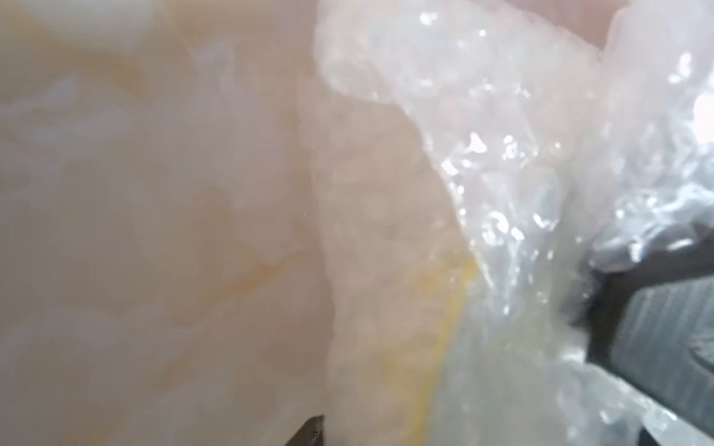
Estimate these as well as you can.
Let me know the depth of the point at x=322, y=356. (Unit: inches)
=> The point at x=322, y=356 has a depth from the camera of 4.7 inches.
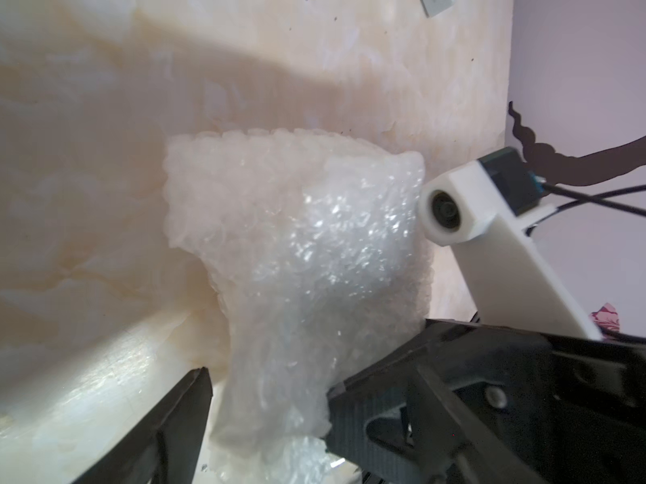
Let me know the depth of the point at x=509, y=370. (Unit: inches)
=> The point at x=509, y=370 has a depth from the camera of 4.1 inches.
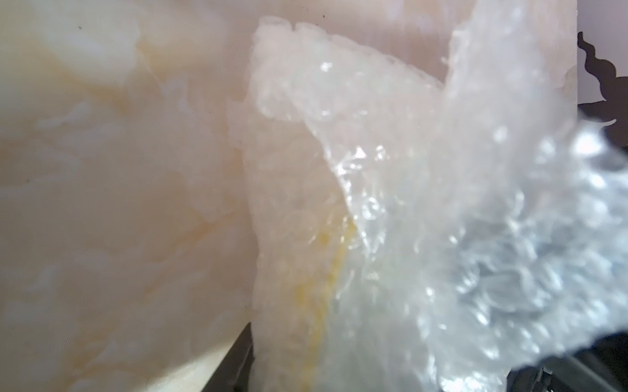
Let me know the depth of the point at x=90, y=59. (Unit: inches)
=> The point at x=90, y=59 has a depth from the camera of 3.1 inches.
